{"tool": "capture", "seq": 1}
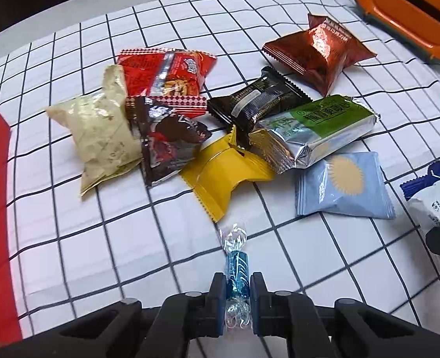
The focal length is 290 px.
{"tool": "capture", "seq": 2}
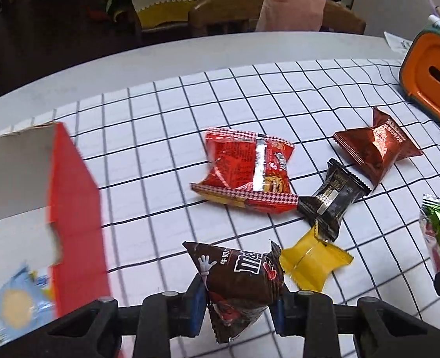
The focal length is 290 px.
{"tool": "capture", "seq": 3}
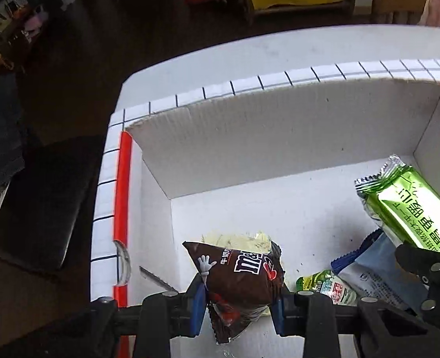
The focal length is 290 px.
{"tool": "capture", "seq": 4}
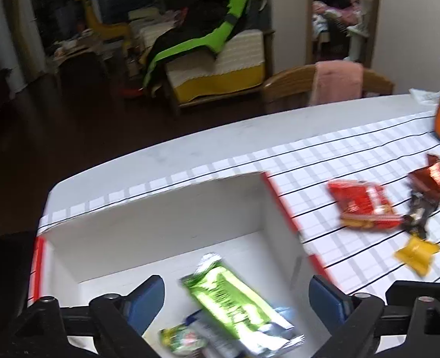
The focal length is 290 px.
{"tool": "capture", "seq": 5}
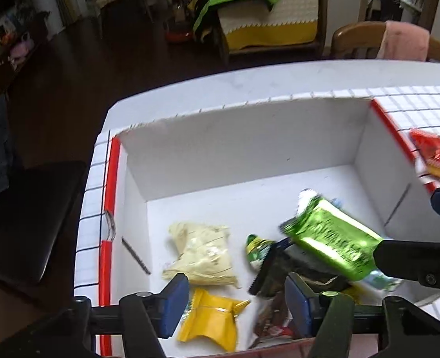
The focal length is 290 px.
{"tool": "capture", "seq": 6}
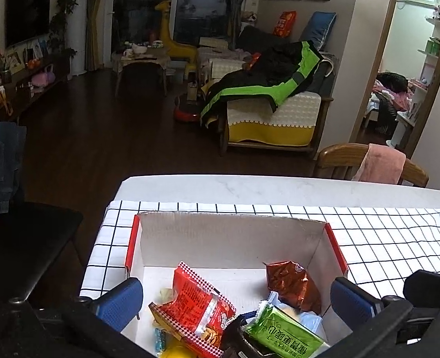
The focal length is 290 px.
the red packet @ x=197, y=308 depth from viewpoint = 32.0 centimetres.
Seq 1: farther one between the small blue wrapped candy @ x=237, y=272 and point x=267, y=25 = Point x=267, y=25.
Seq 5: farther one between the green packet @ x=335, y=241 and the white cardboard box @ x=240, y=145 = The white cardboard box.
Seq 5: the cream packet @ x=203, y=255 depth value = 25.4 centimetres.
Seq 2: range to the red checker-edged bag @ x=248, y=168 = 28.1 centimetres.
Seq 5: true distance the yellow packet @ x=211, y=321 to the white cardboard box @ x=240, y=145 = 18.3 centimetres.
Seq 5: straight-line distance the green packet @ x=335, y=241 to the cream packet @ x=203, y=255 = 11.4 centimetres.
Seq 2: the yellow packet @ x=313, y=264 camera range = 23.7 centimetres.
